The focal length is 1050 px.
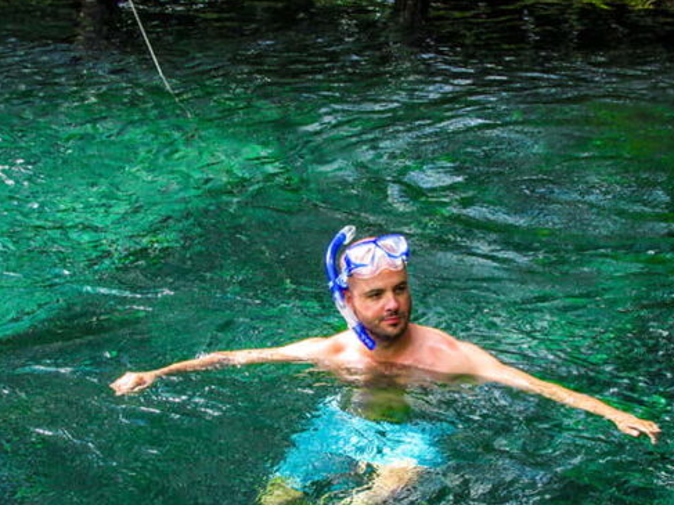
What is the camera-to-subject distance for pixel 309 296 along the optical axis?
6.73 m

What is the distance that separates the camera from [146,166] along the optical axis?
9.36 metres

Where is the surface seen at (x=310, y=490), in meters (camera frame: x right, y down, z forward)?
(-0.11, 1.03, 4.50)

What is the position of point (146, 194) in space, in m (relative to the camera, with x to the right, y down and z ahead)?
(-1.58, -0.48, 8.67)

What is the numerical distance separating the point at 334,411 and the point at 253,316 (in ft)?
4.86

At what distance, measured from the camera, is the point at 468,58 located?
13.6 m

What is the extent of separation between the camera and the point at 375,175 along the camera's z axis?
9.10 metres

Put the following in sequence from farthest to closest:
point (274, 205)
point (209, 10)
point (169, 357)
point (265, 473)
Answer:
point (209, 10)
point (274, 205)
point (169, 357)
point (265, 473)

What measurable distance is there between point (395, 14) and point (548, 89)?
5168 millimetres

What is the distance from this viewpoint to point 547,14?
661 inches

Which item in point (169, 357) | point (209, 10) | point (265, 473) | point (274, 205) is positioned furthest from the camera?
point (209, 10)

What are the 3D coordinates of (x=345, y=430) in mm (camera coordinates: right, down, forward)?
(39, 831, 4847)

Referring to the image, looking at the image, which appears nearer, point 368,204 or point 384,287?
point 384,287

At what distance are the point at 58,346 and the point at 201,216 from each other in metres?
2.36

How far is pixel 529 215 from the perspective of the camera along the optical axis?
8.18 m

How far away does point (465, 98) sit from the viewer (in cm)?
1151

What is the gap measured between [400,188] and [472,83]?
12.8 feet

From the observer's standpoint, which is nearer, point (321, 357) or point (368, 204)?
point (321, 357)

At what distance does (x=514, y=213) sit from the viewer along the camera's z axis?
8222 millimetres

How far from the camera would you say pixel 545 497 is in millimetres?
4452

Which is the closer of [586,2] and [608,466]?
[608,466]

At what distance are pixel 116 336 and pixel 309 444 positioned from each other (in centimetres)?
181

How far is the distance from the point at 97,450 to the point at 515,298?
2968 mm
